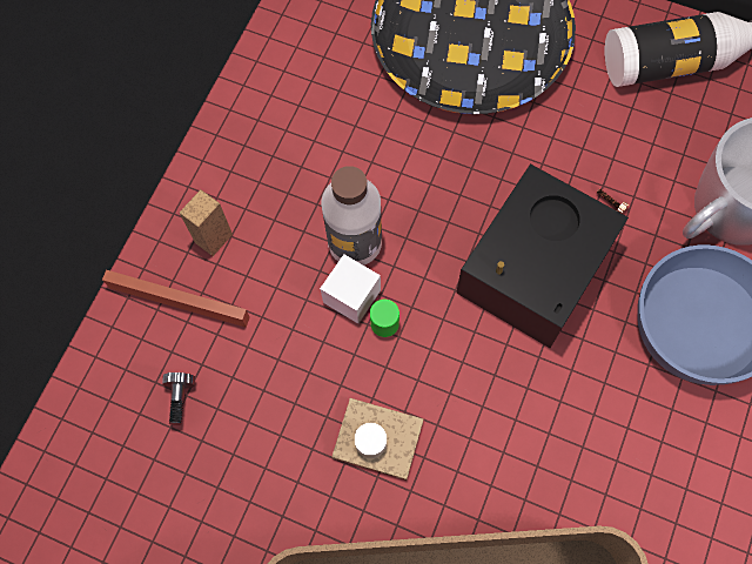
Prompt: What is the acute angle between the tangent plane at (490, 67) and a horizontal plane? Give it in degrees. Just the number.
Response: 0

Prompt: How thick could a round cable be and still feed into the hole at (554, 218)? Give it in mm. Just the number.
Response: 45

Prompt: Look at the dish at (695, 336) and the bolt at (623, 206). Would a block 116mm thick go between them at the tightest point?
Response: No.

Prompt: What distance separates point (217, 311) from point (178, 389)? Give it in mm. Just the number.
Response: 79

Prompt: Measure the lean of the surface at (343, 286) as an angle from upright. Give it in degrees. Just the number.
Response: 90

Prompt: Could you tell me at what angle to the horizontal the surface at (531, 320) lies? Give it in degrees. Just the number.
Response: 90

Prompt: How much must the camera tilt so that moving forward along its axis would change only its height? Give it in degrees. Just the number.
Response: 20

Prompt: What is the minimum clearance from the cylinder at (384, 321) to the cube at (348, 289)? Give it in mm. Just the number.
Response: 8

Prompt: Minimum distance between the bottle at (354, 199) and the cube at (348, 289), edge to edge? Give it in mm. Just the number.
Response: 4

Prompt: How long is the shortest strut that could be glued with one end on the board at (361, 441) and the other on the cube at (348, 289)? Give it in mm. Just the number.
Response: 73

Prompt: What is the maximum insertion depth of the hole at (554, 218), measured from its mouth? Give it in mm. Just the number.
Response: 9

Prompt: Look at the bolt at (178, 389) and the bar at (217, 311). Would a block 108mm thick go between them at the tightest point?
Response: No.

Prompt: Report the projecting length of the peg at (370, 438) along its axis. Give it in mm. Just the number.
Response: 19

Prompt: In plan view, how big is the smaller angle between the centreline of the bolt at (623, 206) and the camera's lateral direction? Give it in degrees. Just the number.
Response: 42

